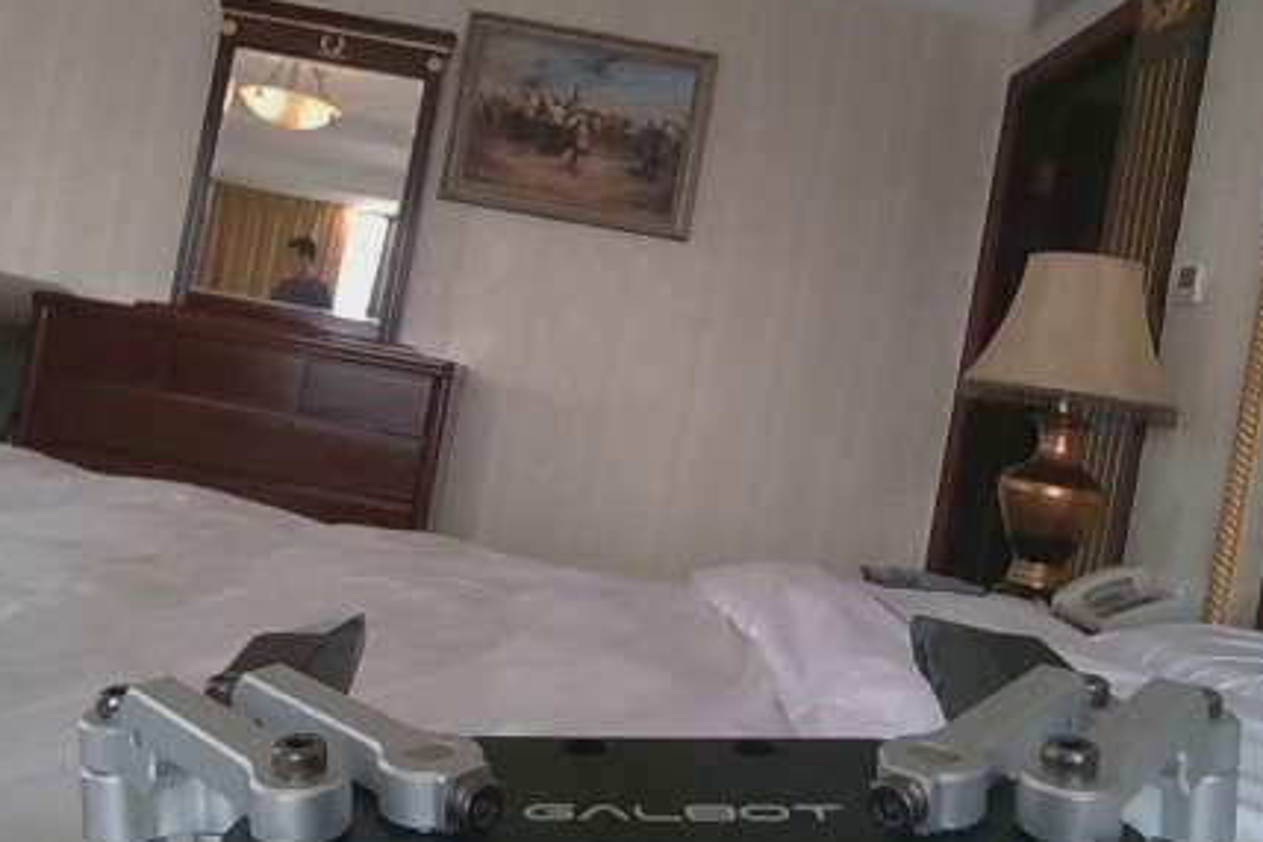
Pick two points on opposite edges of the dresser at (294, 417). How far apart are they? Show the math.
Actual span ≈ 115.2 cm
Opposite edges: (32, 360), (443, 450)
Apparent span = sqrt((443 - 32)^2 + (450 - 360)^2) = 421 px
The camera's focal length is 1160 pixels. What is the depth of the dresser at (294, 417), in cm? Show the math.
Distance from the camera = focal length * actual span / apparent span = 1160 * 115.2 / 421 = 317.4 cm
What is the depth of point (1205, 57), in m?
2.553
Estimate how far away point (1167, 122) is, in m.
2.631
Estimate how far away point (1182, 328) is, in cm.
245.0
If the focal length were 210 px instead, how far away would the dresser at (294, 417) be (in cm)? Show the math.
Distance from the camera = focal length * actual span / apparent span = 210 * 115.2 / 421 = 57.5 cm
